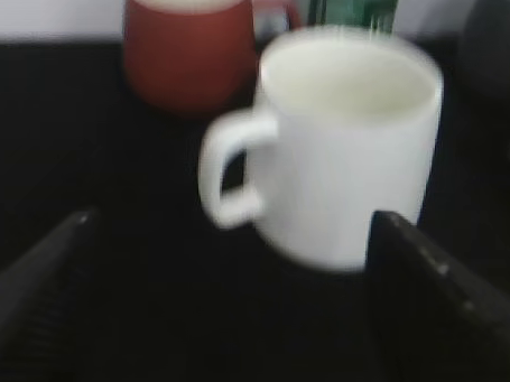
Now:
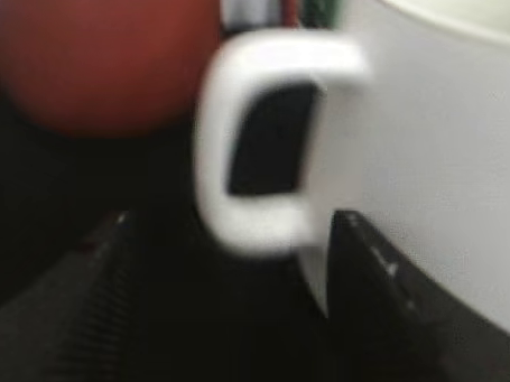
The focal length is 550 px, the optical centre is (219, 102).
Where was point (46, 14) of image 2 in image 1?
[154, 52]
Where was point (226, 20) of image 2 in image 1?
[258, 35]
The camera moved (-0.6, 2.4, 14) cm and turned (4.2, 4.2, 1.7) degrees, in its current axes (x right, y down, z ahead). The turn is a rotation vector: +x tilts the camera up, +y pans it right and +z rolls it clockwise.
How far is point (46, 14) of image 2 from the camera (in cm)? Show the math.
Same point in image 1: (154, 52)
Lens distortion: small
Without the rotation = (154, 52) rotated by (-4.2, -4.2, -1.7) degrees = (112, 95)
Disparity in y = 95 - 14 = 81 px
Pixels from centre = 95 - 102 = -7 px
Depth = (focal length × move down - pixels from centre × move ahead) / disparity = (550 × 2.4 - (-7) × 14) / 81 = (1320 - (-98)) / 81 = 1418 / 81 = 17.5 cm
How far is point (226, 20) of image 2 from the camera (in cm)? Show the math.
Same point in image 1: (258, 35)
Lens distortion: small
Without the rotation = (258, 35) rotated by (-4.2, -4.2, -1.7) degrees = (216, 75)
Disparity in y = 75 - 20 = 55 px
Pixels from centre = 75 - 102 = -27 px
Depth = (focal length × move down - pixels from centre × move ahead) / disparity = (550 × 2.4 - (-27) × 14) / 55 = (1320 - (-378)) / 55 = 1698 / 55 = 30.9 cm
